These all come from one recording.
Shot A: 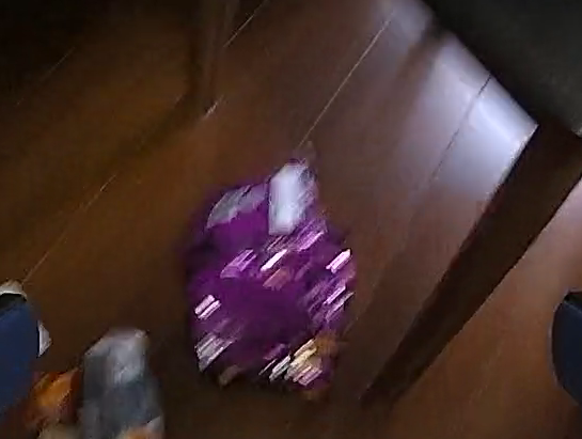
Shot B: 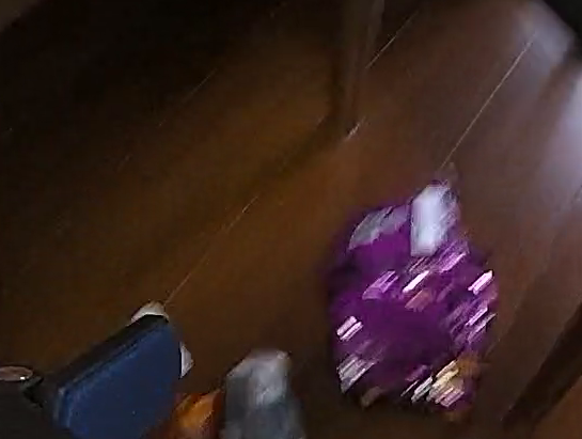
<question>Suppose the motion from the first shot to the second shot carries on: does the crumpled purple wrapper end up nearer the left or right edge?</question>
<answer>right</answer>
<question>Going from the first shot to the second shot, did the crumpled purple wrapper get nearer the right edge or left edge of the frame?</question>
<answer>right edge</answer>
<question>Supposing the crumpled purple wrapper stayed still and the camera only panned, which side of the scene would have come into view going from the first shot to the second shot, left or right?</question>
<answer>left</answer>
